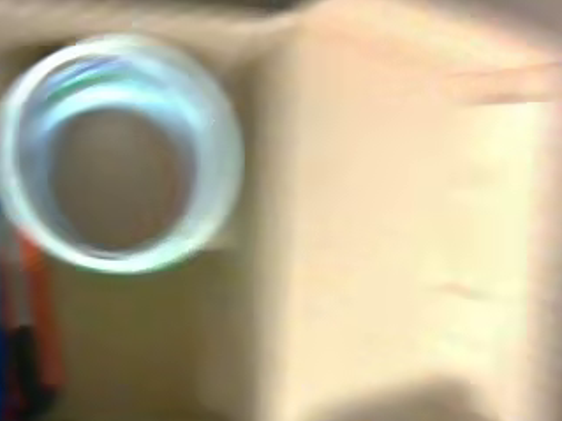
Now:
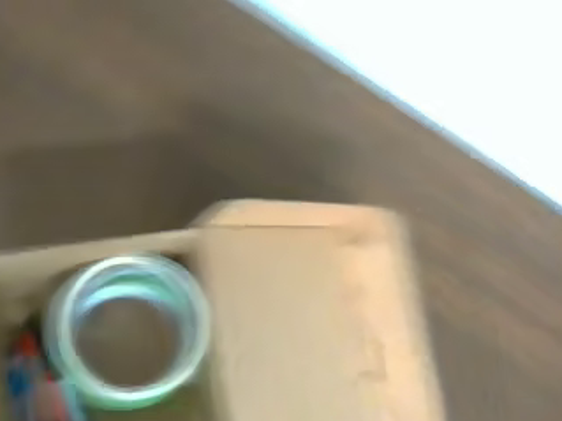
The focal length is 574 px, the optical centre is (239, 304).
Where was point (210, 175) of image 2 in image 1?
out of view
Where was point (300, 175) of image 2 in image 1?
out of view
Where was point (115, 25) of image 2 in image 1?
out of view
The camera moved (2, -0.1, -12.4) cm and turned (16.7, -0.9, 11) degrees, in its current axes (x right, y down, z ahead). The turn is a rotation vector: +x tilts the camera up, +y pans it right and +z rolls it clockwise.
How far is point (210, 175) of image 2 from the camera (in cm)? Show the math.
Match in image 1: out of view, so can't triangulate
Depth by eye ~ 45.2 cm
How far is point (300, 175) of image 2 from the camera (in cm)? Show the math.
Match in image 1: out of view, so can't triangulate
Depth by eye ~ 46.6 cm
